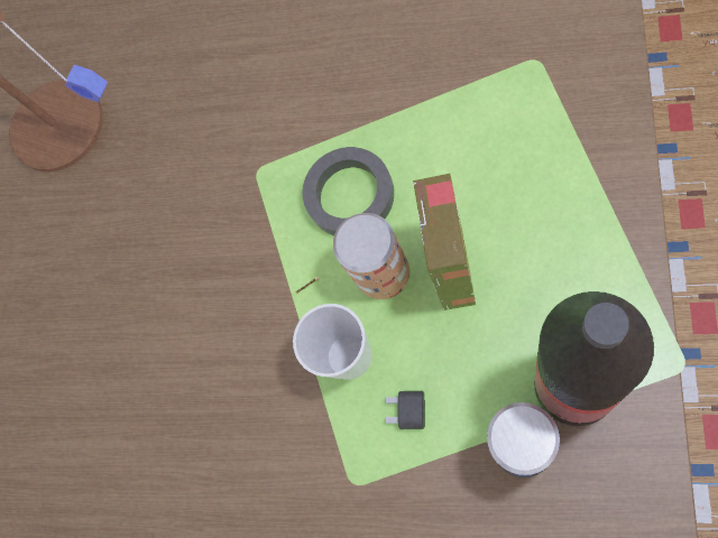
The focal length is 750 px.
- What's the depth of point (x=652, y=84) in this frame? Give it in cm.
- 166.5 centimetres
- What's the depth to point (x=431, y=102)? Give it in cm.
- 94.9 centimetres
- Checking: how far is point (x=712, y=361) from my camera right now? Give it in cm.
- 147.7 centimetres
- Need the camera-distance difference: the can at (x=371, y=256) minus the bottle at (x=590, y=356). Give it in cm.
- 22.3 centimetres
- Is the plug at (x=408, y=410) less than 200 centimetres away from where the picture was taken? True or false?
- true
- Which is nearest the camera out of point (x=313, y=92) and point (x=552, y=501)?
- point (x=552, y=501)
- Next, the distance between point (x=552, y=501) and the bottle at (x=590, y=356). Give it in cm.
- 29.8 centimetres
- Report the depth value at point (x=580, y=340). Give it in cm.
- 55.2 centimetres
